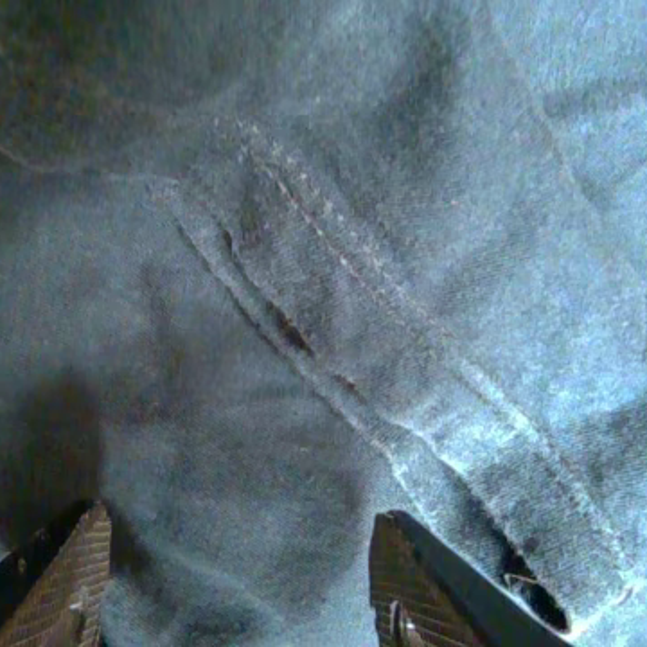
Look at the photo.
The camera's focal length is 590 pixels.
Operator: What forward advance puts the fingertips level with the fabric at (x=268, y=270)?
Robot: About 0.03 metres.
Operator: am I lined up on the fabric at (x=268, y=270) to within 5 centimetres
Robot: Yes.
